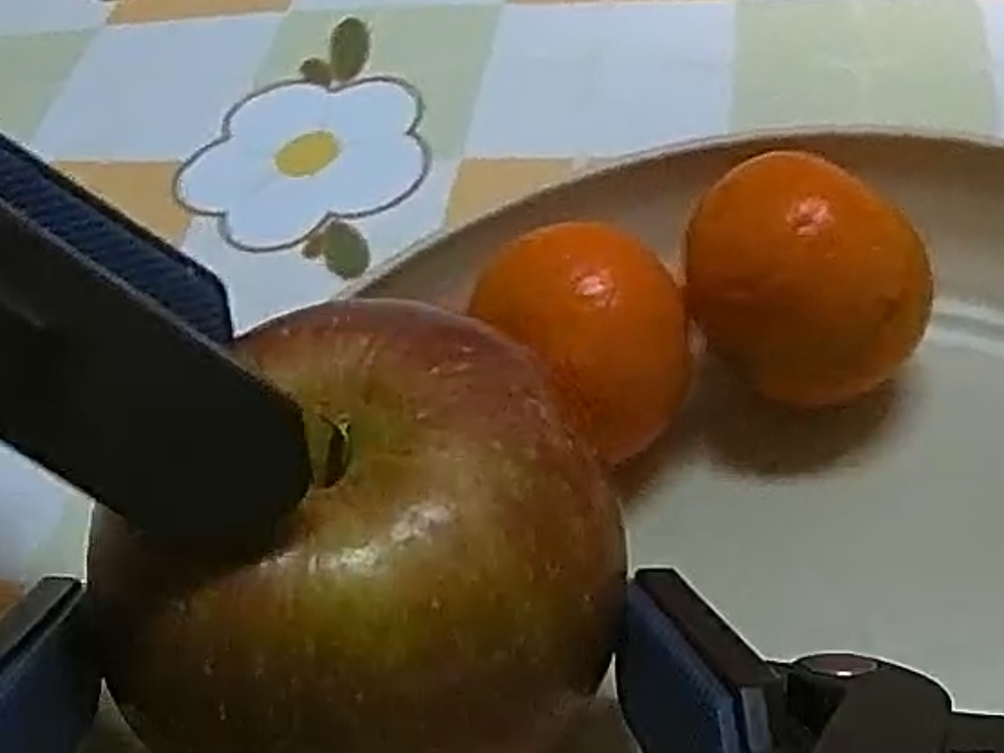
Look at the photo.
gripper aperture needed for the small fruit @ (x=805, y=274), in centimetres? 3.8 cm
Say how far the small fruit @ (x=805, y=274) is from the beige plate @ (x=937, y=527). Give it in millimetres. 43 mm
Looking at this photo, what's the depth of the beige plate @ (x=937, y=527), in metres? 0.182 m
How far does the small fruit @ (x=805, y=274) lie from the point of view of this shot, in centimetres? 18.1 cm
